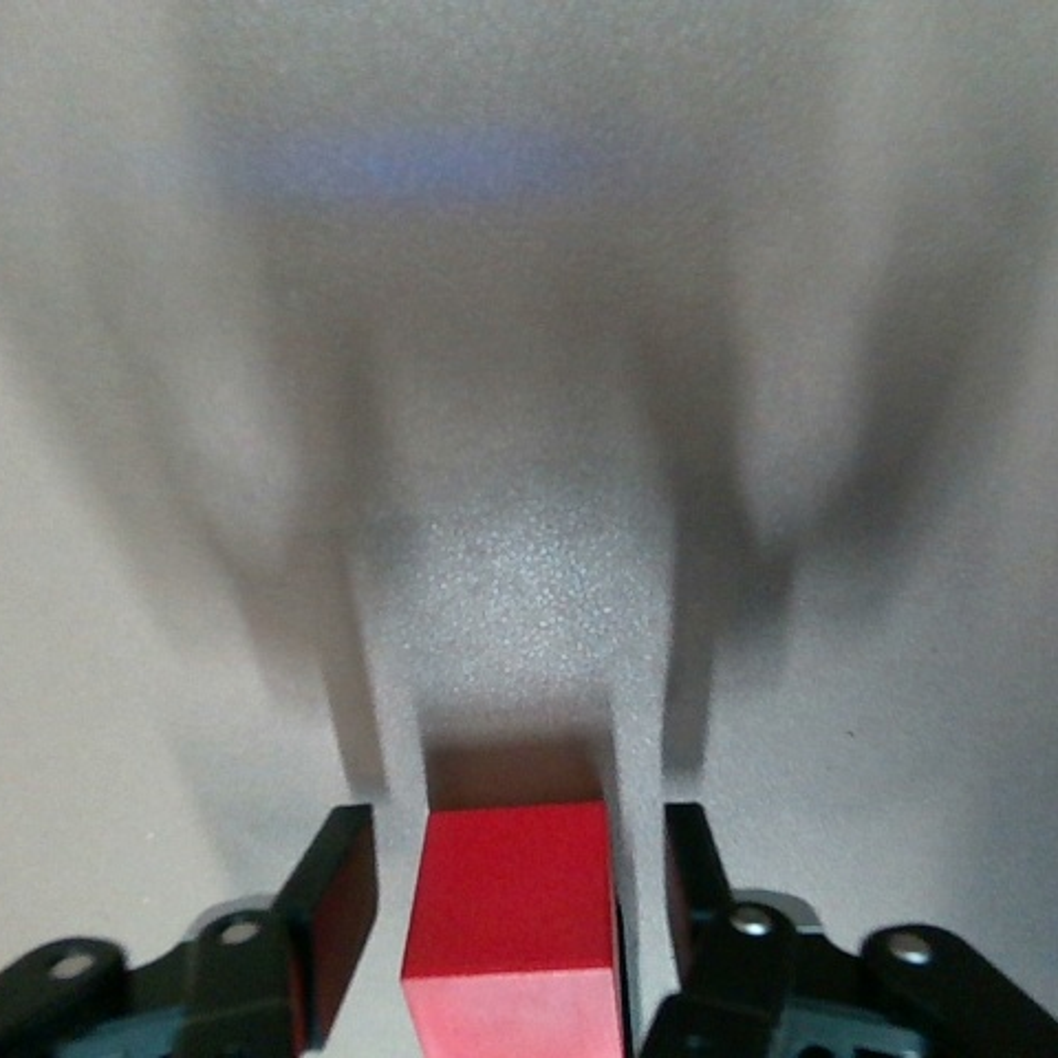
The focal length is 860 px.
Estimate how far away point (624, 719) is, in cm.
15.6
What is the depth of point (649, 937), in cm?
18.7
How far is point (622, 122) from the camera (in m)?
0.106
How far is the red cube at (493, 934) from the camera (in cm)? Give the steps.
Actual size ≈ 3.4 cm
Edge pixels: (406, 940), (613, 928)
Size in pixels = √((613 - 406)² + (940 - 928)²) = 207 px
Depth = focal length · actual size / size in pixels = 860 · 3.4 / 207 = 14.1 cm
